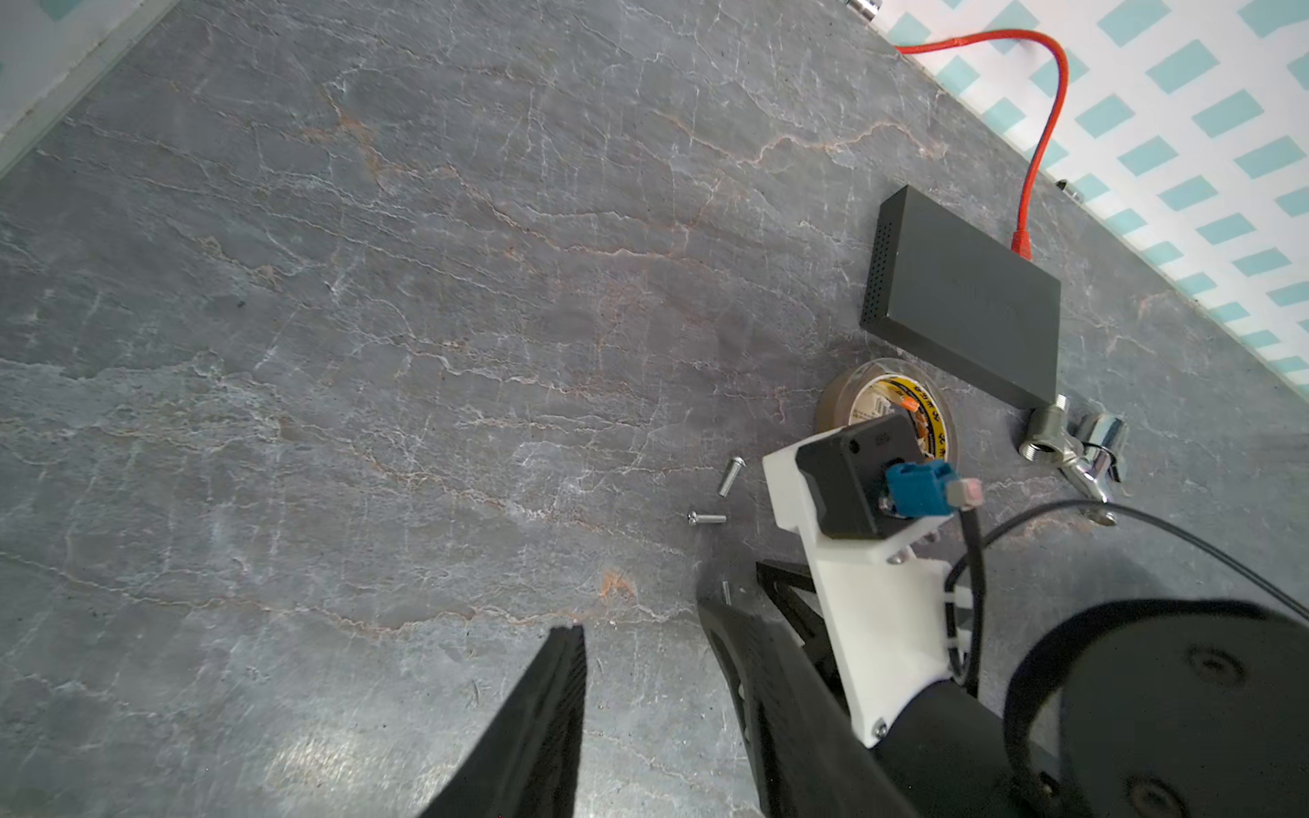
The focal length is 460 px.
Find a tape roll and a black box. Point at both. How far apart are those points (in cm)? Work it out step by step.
Tape roll: at (883, 384), depth ≈ 29.9 cm
Black box: at (961, 302), depth ≈ 32.0 cm
Gap in the image plane ≈ 8.5 cm
Depth gap = 32.0 - 29.9 = 2.1 cm
Total distance = √(gap in the image plane² + depth gap²) = √(8.5² + 2.1²) = 8.8 cm
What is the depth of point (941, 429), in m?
0.30
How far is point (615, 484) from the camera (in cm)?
24.6
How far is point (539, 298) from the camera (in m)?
0.25
